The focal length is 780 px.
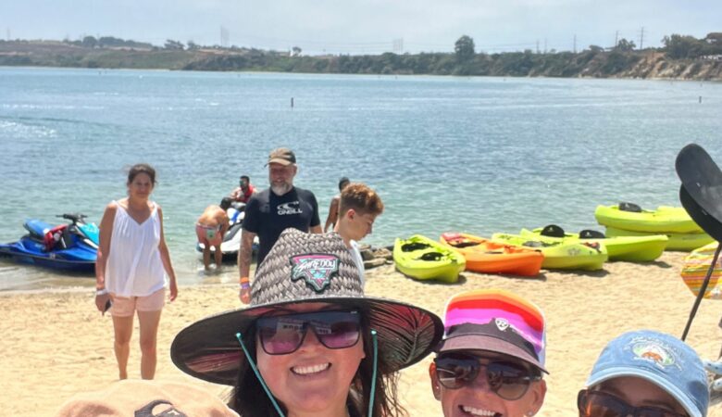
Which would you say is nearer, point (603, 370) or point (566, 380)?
point (603, 370)

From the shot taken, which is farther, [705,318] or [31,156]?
[31,156]

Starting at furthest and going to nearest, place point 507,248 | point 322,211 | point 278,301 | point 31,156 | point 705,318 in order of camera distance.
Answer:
point 31,156 > point 322,211 > point 507,248 > point 705,318 > point 278,301

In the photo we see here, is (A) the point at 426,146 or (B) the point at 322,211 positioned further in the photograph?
(A) the point at 426,146

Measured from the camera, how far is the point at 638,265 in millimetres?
12906

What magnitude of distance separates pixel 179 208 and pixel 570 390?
50.4ft

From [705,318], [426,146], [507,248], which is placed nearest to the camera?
[705,318]

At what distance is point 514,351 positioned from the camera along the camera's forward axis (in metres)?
2.09

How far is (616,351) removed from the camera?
208cm

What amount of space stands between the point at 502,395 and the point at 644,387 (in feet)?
1.21

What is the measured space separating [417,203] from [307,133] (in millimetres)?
25645

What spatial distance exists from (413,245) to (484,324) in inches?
431

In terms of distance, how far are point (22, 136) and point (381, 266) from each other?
3383 centimetres

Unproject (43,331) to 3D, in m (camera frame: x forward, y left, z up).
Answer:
(9.02, 3.66, -1.41)

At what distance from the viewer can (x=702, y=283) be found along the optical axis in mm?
5695

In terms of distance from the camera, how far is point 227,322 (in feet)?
6.73

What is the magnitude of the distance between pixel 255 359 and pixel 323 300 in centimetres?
30

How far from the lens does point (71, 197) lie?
22.5m

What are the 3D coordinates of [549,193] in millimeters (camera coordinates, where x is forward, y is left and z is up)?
(24344, -5854, 475)

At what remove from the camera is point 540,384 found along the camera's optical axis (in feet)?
7.21

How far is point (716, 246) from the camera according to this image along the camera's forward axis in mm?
5738

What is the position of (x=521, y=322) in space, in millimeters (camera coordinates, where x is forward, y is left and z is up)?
(2168, -444, -316)

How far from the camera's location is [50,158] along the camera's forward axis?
31.8m
